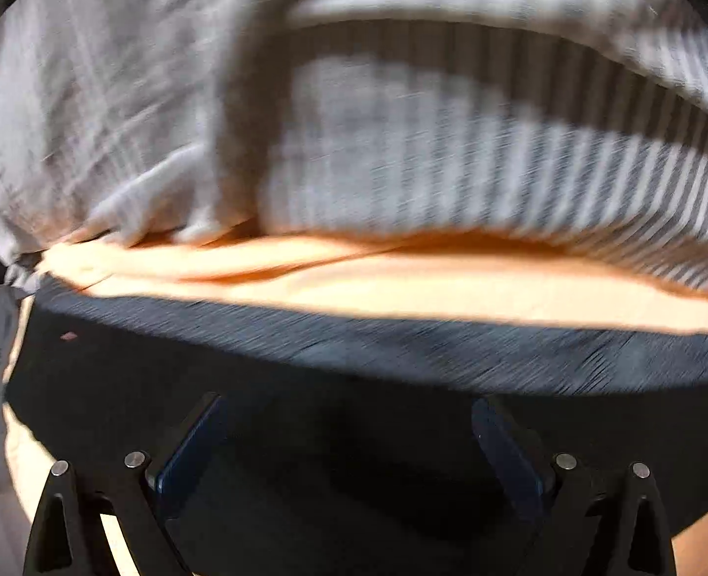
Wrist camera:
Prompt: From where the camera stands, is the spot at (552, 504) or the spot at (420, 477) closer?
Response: the spot at (552, 504)

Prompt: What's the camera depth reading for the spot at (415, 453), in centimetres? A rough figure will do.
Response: 11 cm

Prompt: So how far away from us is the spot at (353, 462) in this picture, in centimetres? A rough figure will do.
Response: 11 cm

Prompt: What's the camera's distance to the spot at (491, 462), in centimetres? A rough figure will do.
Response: 9 cm

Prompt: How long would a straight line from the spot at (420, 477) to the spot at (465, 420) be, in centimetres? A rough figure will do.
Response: 3 cm

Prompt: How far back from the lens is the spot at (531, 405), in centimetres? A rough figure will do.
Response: 11 cm

